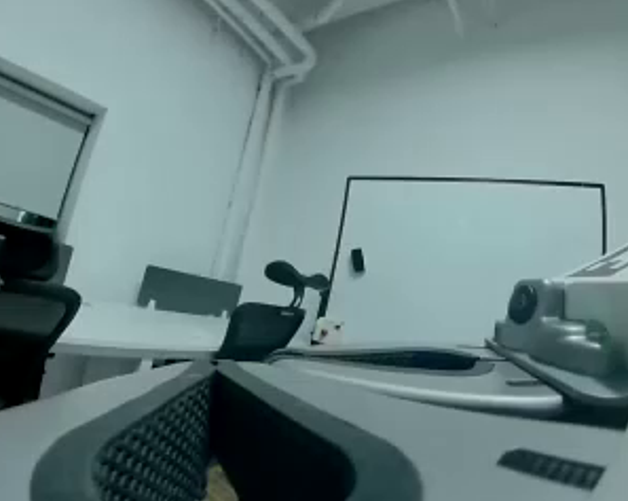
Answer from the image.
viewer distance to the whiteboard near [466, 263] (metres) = 1.34
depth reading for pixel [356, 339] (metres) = 1.45
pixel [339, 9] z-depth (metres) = 2.17
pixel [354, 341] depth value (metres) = 1.45
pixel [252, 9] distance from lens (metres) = 1.73
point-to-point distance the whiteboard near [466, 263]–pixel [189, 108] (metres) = 1.68
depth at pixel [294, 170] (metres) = 2.27
